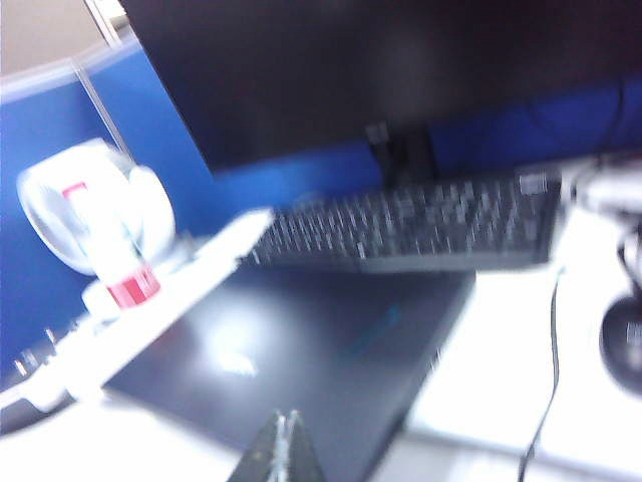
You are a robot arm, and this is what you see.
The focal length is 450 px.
Operator: Any idea how far the surface at (104, 239) is from the surface at (111, 126), in inches? Roughly is fine. Format: JSON
Robot: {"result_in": 20}
Operator: Any idea how far the surface at (251, 143) is from the surface at (472, 112), in inches? Roughly is fine. Format: JSON
Robot: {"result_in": 13}
Operator: Any idea how far the surface at (68, 118) is from the surface at (29, 437), in inches? Roughly is fine. Format: JSON
Robot: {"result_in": 25}
Operator: If I'm looking through this camera, how far away is the surface at (472, 112), in inches? Roughly is fine. Format: JSON
Robot: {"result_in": 20}
Operator: From where this photo was taken, how far away is the surface at (251, 143), in inches? Roughly is fine. Format: JSON
Robot: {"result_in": 27}
Operator: Could you estimate how far the surface at (68, 118) is from the camera, in inches? Roughly is fine. Format: JSON
Robot: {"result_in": 36}
Operator: closer to camera: the surface at (29, 437) or the surface at (111, 126)? Format: JSON
Robot: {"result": "surface at (29, 437)"}
